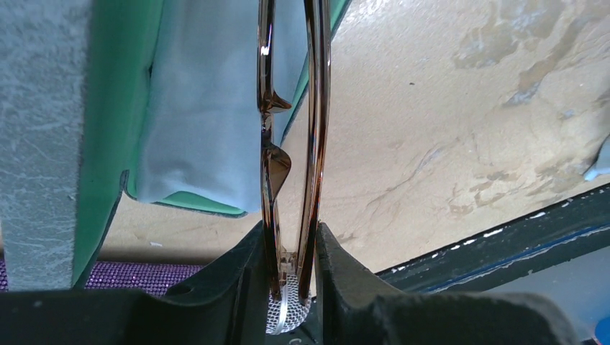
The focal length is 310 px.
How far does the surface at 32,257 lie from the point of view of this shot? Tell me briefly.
Somewhere near 8.5 cm.
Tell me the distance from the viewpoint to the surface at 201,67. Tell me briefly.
It's about 12.6 cm away.
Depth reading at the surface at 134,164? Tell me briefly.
Roughly 14.5 cm from the viewpoint.
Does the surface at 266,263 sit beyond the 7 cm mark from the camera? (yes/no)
Yes
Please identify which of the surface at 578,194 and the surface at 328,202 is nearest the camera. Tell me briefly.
The nearer one is the surface at 328,202.
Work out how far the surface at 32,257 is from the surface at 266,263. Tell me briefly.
They're about 6.7 cm apart.
